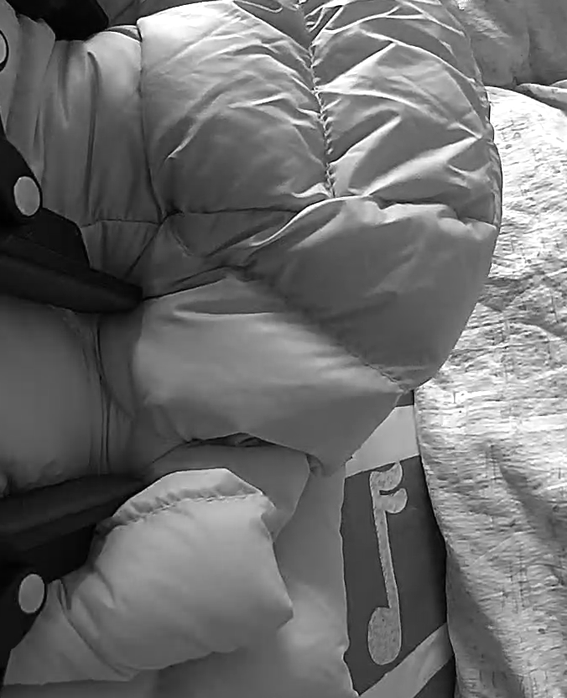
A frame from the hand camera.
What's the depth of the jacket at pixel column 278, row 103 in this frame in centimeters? Around 10.9 cm
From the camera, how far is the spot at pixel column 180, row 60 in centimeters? Around 10.8 cm
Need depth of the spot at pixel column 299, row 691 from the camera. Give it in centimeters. Around 9.4 cm
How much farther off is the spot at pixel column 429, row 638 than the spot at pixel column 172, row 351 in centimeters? Around 14.2 cm
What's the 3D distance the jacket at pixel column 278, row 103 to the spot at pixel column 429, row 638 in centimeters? Around 26.8 cm
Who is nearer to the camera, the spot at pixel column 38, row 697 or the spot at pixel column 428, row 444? The spot at pixel column 38, row 697
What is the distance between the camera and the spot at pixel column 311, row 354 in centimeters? Around 10.6 cm
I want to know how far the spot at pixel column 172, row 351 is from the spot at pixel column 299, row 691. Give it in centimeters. Around 7.8 cm
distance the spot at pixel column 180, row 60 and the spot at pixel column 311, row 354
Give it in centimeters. Around 7.5 cm
